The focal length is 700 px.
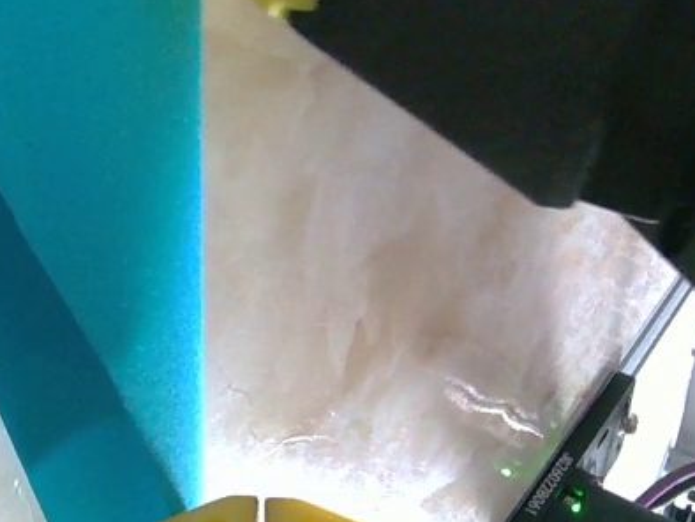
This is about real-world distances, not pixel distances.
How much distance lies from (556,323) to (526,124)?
0.234 meters

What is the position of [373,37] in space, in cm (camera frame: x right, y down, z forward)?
(0.2, -2.3, 7.1)

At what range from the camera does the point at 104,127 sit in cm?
9.3

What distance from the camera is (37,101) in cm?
8.3

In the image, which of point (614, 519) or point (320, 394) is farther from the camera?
point (614, 519)

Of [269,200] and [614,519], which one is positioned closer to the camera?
[269,200]

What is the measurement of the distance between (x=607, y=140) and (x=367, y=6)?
0.030 meters

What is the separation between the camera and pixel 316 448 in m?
0.171

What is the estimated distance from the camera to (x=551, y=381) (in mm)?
317

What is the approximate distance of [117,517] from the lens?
11.0cm

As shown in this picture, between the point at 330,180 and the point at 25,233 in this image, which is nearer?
the point at 25,233

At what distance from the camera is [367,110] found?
147 mm

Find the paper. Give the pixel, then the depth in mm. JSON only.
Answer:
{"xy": [59, 113], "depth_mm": 86}

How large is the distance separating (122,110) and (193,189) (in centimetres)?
2.0

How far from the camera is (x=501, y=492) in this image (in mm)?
310

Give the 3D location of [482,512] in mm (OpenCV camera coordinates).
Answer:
(56, 105, 297)

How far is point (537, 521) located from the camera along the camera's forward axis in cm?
34.2

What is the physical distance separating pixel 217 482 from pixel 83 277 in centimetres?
6.6
